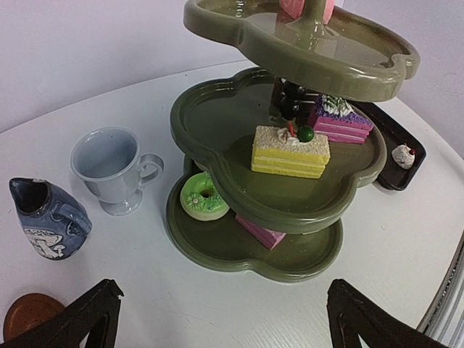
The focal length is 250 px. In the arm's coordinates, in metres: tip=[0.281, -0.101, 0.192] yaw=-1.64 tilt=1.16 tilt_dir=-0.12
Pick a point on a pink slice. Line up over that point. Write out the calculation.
Pink slice: pixel (270, 238)
Where the gripper would land: (205, 329)
Error right in the image: about 0.075 m
Error up in the image: about 0.107 m
Image right, in the arm's axes = (cos(yaw), sin(yaw)) = (cos(-1.64), sin(-1.64)) = (-0.069, -0.998)
Image up, in the arm's axes = (-sin(yaw), cos(yaw)) = (0.998, -0.069)
Move = error right * image right + error up * image up = 0.075 * (-0.069, -0.998) + 0.107 * (0.998, -0.069) = (0.102, -0.082) m
Target = tip + move = (0.281, -0.101) + (0.102, -0.082) = (0.383, -0.183) m
Distance to move = sqrt(0.102^2 + (-0.082)^2) = 0.131 m
Lined up already (within 0.02 m)? 0.131 >= 0.02, so no
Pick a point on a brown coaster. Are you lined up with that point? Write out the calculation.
Brown coaster: pixel (32, 308)
Where the gripper would land: (205, 329)
Error right in the image: about -0.214 m
Error up in the image: about -0.014 m (measured parallel to the ground, though from here the point appears above the landing spot)
Image right, in the arm's axes = (cos(yaw), sin(yaw)) = (cos(-1.64), sin(-1.64)) = (-0.069, -0.998)
Image up, in the arm's axes = (-sin(yaw), cos(yaw)) = (0.998, -0.069)
Move = error right * image right + error up * image up = -0.214 * (-0.069, -0.998) + (-0.014) * (0.998, -0.069) = (0.001, 0.215) m
Target = tip + move = (0.281, -0.101) + (0.001, 0.215) = (0.282, 0.114) m
Distance to move = sqrt(0.001^2 + 0.215^2) = 0.215 m
Lined up (within 0.02 m)? 0.215 >= 0.02, so no
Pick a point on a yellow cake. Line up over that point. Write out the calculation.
Yellow cake: pixel (279, 154)
Where the gripper would land: (205, 329)
Error right in the image: about 0.050 m
Error up in the image: about 0.121 m
Image right, in the arm's axes = (cos(yaw), sin(yaw)) = (cos(-1.64), sin(-1.64)) = (-0.069, -0.998)
Image up, in the arm's axes = (-sin(yaw), cos(yaw)) = (0.998, -0.069)
Move = error right * image right + error up * image up = 0.050 * (-0.069, -0.998) + 0.121 * (0.998, -0.069) = (0.117, -0.058) m
Target = tip + move = (0.281, -0.101) + (0.117, -0.058) = (0.398, -0.159) m
Distance to move = sqrt(0.117^2 + (-0.058)^2) = 0.131 m
Lined up already (within 0.02 m)? 0.131 >= 0.02, so no
